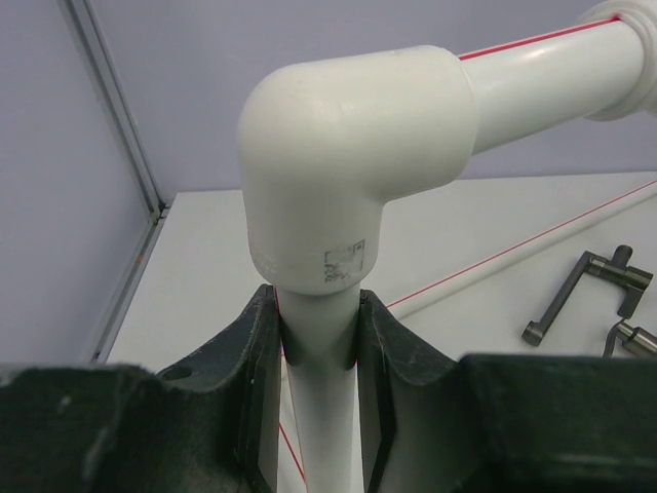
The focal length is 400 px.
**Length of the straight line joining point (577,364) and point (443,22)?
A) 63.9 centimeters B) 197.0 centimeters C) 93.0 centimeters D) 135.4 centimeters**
A

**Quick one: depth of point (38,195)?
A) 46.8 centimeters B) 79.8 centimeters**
A

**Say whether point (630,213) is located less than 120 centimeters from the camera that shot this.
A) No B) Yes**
B

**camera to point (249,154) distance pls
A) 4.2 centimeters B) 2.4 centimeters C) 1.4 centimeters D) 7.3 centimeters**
D

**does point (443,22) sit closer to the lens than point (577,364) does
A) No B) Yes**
A

